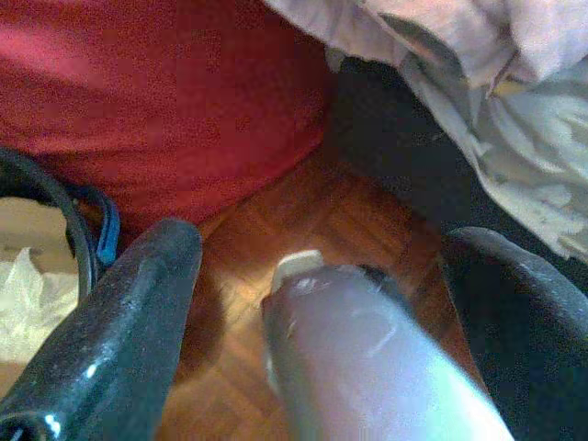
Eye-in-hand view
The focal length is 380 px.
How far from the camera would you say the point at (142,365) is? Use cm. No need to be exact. 6
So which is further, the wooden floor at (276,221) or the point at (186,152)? wooden floor at (276,221)
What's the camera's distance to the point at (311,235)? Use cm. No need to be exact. 58
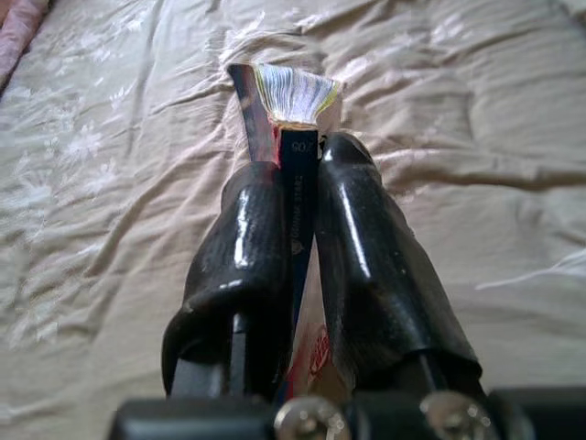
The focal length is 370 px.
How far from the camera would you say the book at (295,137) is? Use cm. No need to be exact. 9
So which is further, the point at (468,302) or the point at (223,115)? point at (223,115)
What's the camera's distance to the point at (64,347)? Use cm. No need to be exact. 38
